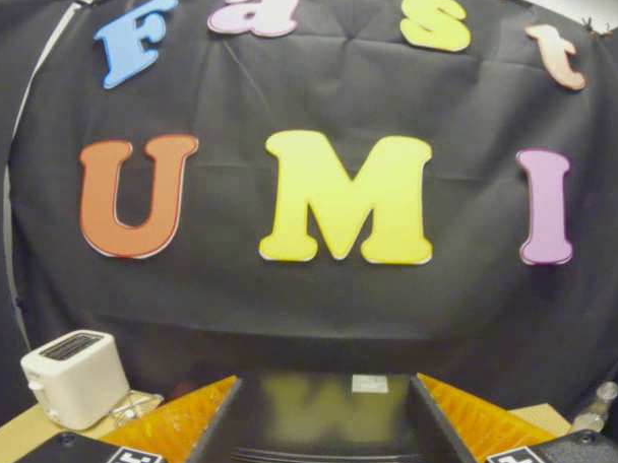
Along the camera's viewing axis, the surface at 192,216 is sixty-eight centimetres out.
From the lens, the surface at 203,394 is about twelve centimetres away.
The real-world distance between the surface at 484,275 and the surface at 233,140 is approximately sixty-four centimetres.
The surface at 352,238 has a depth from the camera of sixty-seven centimetres.
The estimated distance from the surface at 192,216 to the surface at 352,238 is thirty-four centimetres.
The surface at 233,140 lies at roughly sixty-nine centimetres from the camera.
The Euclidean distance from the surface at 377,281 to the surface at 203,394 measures fifty-seven centimetres.
